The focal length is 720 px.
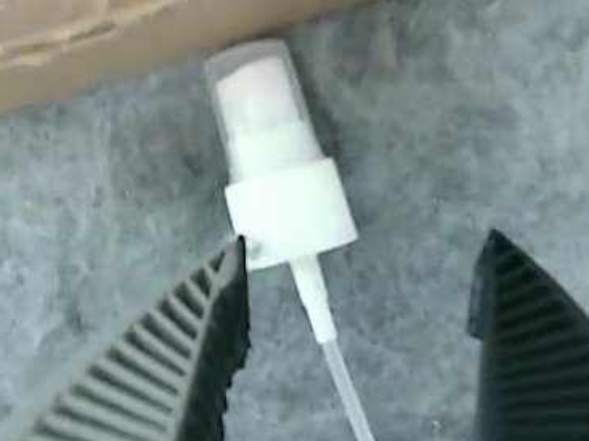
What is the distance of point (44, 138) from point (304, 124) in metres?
0.053

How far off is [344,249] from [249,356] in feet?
0.093

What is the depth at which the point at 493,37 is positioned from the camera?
146 millimetres

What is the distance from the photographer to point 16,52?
0.317 ft

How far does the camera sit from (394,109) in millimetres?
145

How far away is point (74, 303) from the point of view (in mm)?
144

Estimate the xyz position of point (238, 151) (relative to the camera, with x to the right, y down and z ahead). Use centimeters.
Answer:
(-1.0, -1.2, 12.8)

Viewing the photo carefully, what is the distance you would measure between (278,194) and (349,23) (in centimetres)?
4.4

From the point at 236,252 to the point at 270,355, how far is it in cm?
3.0

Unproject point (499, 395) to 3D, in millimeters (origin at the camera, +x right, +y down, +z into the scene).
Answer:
(27, 23, 94)

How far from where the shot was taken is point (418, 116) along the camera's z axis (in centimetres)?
14.5

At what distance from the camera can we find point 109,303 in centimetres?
14.4

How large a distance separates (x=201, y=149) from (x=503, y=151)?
61 millimetres

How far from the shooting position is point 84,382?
0.098 meters

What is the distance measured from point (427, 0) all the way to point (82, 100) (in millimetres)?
72

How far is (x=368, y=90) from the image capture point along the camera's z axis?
14.5 cm

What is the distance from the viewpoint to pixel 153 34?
0.111 metres

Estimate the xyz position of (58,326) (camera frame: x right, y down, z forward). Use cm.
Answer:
(-4.6, 2.0, 14.4)
